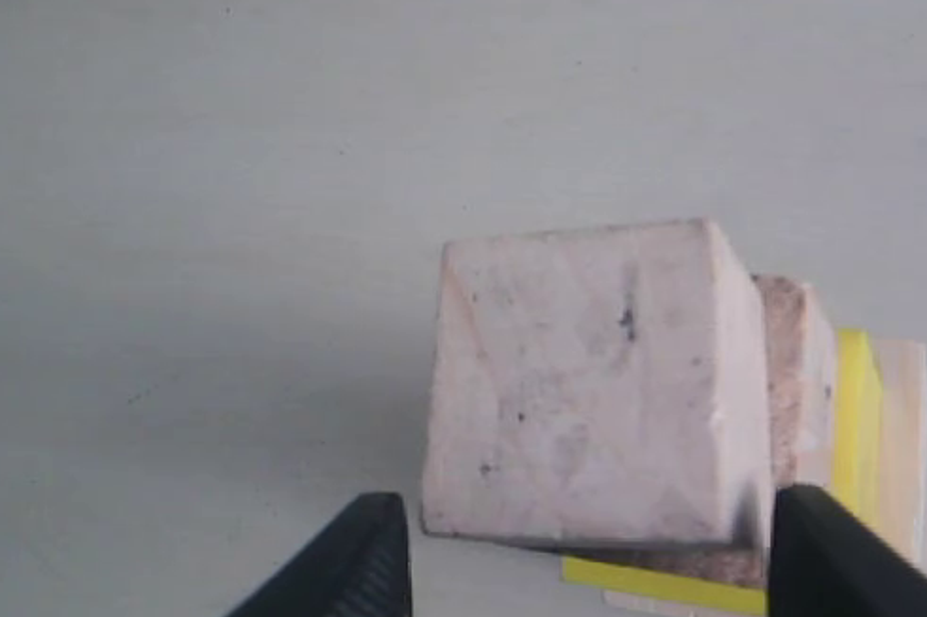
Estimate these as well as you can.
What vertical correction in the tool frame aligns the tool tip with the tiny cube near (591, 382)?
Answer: Up by 2.2 centimetres
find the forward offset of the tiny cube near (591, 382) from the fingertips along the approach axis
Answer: 0.6 centimetres
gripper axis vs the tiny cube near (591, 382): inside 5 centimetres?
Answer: Yes
